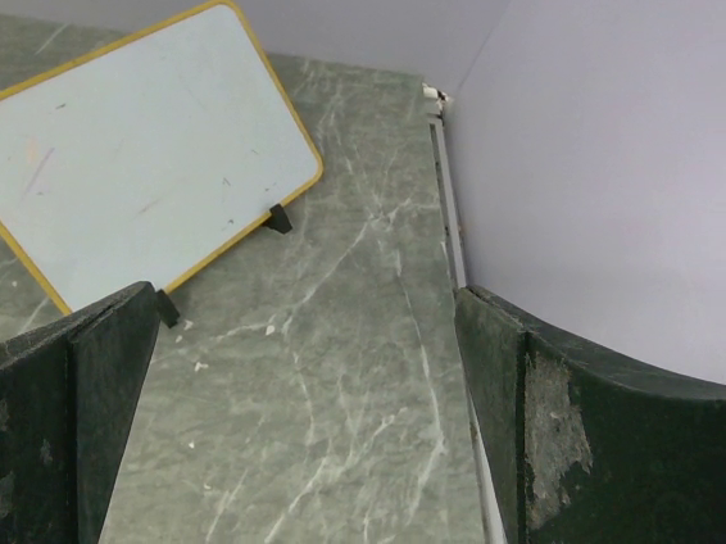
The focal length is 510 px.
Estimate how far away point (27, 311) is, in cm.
45.4
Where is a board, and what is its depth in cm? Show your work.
Position in the image: (119, 168)
Edge pixels: (2, 234), (279, 83)
Span in the image = √((279 − 2)² + (234 − 83)²) = 315 px
Real span ≈ 29.5 cm
Distance from the camera = focal length × real span / span in the image = 510 × 29.5 / 315 = 47.8 cm
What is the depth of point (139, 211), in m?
0.450
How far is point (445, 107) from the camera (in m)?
0.724
